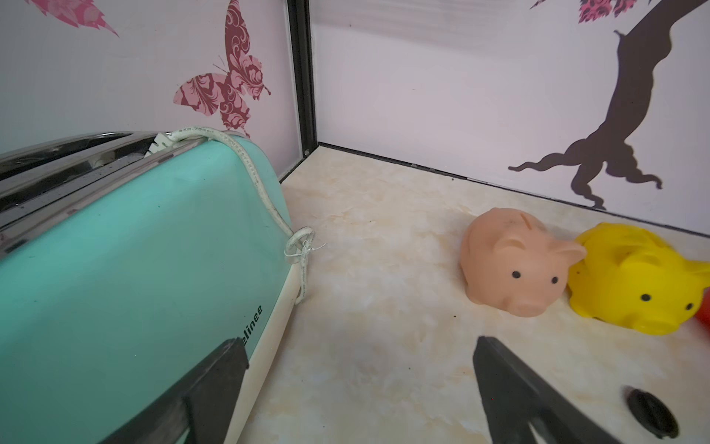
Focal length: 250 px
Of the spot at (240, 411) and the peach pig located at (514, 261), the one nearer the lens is the spot at (240, 411).
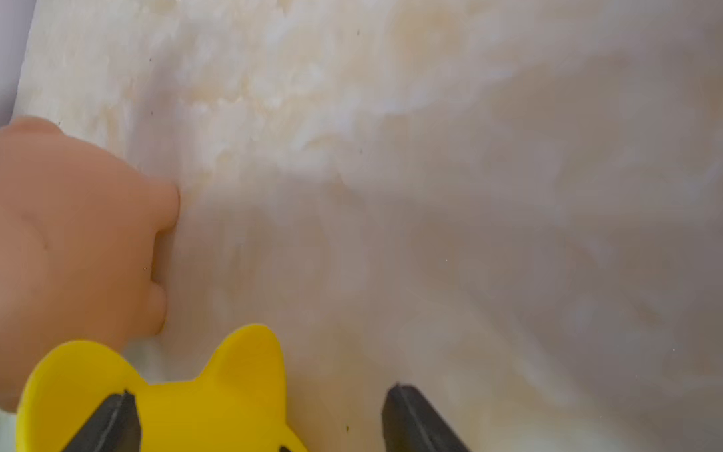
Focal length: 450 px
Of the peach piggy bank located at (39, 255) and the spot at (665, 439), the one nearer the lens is the spot at (665, 439).
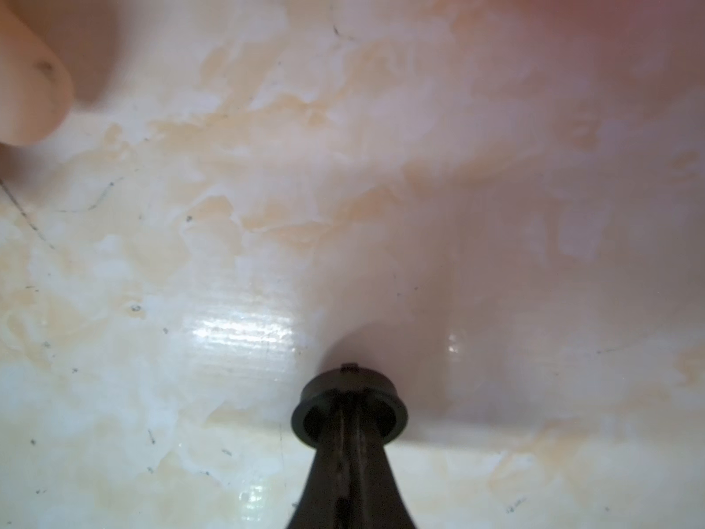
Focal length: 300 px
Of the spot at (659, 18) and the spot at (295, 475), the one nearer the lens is the spot at (659, 18).
